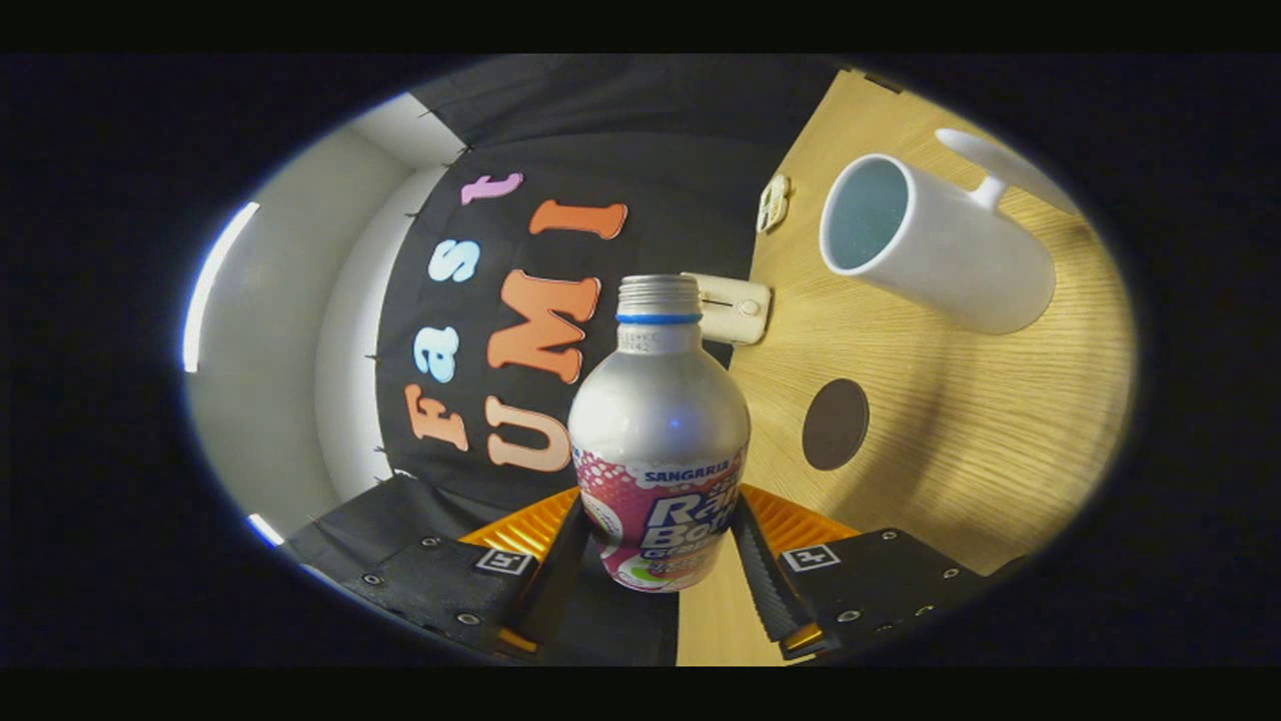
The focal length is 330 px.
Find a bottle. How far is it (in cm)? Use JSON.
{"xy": [661, 422], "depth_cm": 9.3}
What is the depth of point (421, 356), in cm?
96.1
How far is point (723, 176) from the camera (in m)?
0.735
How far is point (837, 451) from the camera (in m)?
0.241
